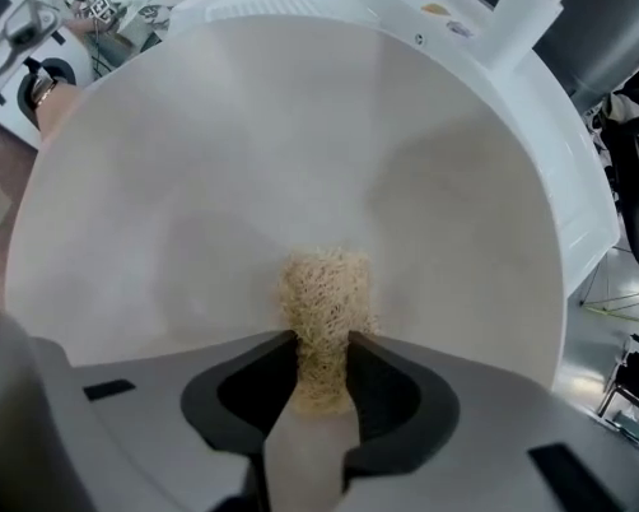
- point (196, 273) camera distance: 13 cm.
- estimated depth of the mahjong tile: Mahjong tile not visible.
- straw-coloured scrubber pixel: (326, 296)
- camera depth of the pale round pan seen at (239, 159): 13 cm.
